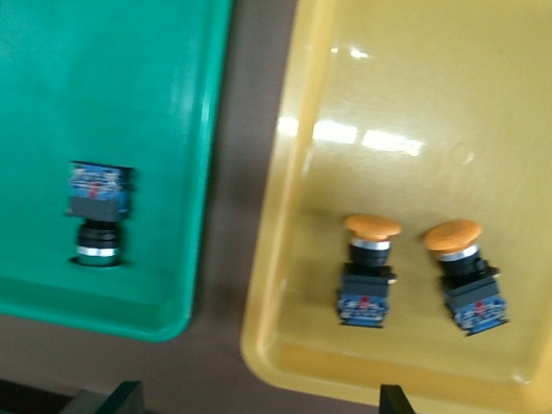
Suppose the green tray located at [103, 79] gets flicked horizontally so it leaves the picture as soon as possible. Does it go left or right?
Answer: left
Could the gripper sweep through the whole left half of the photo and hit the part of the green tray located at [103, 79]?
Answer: yes
